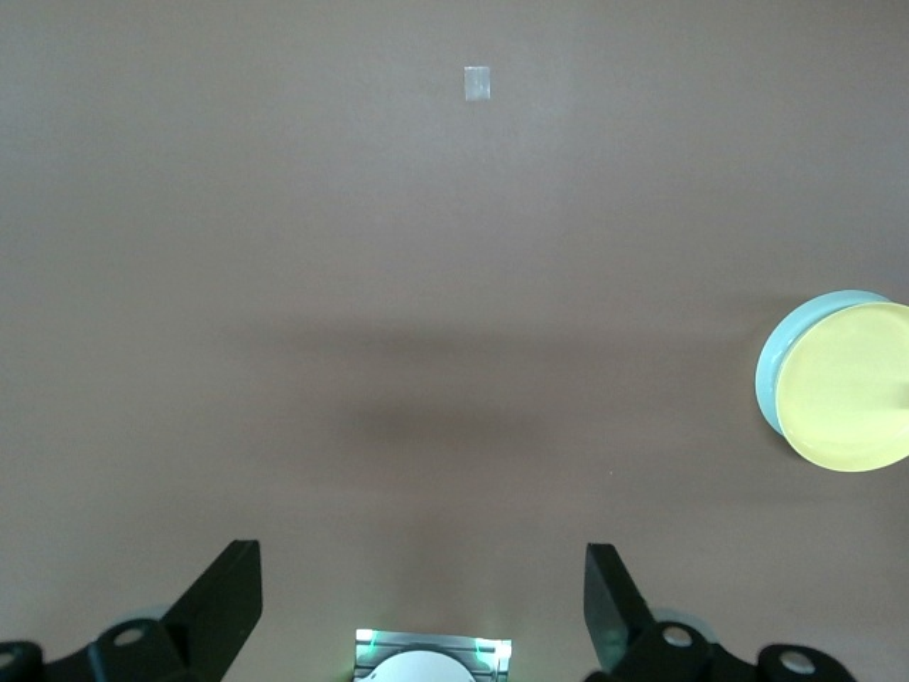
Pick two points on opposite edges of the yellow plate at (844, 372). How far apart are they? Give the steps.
Physical size ~ 18.0 cm
Edges: (842, 310), (842, 471)
Apparent size = 471 - 310 = 161 px
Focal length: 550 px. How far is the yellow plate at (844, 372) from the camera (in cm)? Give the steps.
Distance = focal length * physical size / apparent size = 550 * 18.0 / 161 = 61.5 cm
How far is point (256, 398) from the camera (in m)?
0.60
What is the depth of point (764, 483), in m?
0.64
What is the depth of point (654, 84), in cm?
52.7
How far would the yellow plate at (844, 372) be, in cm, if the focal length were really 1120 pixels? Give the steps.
Distance = focal length * physical size / apparent size = 1120 * 18.0 / 161 = 125.2 cm
